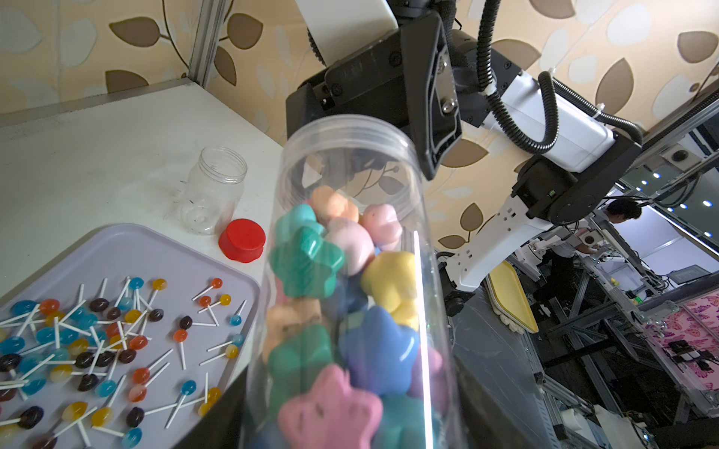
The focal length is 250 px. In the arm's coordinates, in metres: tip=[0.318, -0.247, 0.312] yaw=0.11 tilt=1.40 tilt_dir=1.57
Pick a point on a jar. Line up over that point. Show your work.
Jar: at (215, 186)
Going straight down, the gripper lands at: (359, 365)
Offset right in the image ≈ -0.125 m
Offset up in the image ≈ 0.267 m
Image right, in the arm's axes = (cos(yaw), sin(yaw)) = (cos(0.11), sin(0.11)) = (0.994, 0.110)
Image up, in the arm's axes = (-sin(yaw), cos(yaw)) = (-0.110, 0.994)
Move = offset right × image right + offset up × image up = -0.125 × (0.994, 0.110) + 0.267 × (-0.110, 0.994) = (-0.154, 0.252) m
Target = tip + move = (0.318, -0.247) + (-0.154, 0.252) = (0.164, 0.005) m
Length of the move = √((-0.154)² + 0.252²) = 0.295 m
Already lined up (within 0.02 m)? 0.295 ≥ 0.02, so no
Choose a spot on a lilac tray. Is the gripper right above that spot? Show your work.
Lilac tray: at (126, 250)
Going straight down, the gripper lands at: (359, 365)
Offset right in the image ≈ -0.190 m
Offset up in the image ≈ 0.201 m
Image right, in the arm's axes = (cos(yaw), sin(yaw)) = (cos(0.11), sin(0.11)) = (0.994, 0.110)
Image up, in the arm's axes = (-sin(yaw), cos(yaw)) = (-0.110, 0.994)
Move = offset right × image right + offset up × image up = -0.190 × (0.994, 0.110) + 0.201 × (-0.110, 0.994) = (-0.211, 0.179) m
Target = tip + move = (0.318, -0.247) + (-0.211, 0.179) = (0.107, -0.068) m
Length of the move = √((-0.211)² + 0.179²) = 0.277 m
Lined up (within 0.02 m)? 0.277 ≥ 0.02, so no
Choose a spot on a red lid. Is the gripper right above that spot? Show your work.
Red lid: at (243, 236)
Going straight down, the gripper lands at: (359, 365)
Offset right in the image ≈ -0.067 m
Offset up in the image ≈ 0.279 m
Image right, in the arm's axes = (cos(yaw), sin(yaw)) = (cos(0.11), sin(0.11)) = (0.994, 0.110)
Image up, in the arm's axes = (-sin(yaw), cos(yaw)) = (-0.110, 0.994)
Move = offset right × image right + offset up × image up = -0.067 × (0.994, 0.110) + 0.279 × (-0.110, 0.994) = (-0.097, 0.270) m
Target = tip + move = (0.318, -0.247) + (-0.097, 0.270) = (0.221, 0.023) m
Length of the move = √((-0.097)² + 0.270²) = 0.287 m
Lined up (within 0.02 m)? 0.287 ≥ 0.02, so no
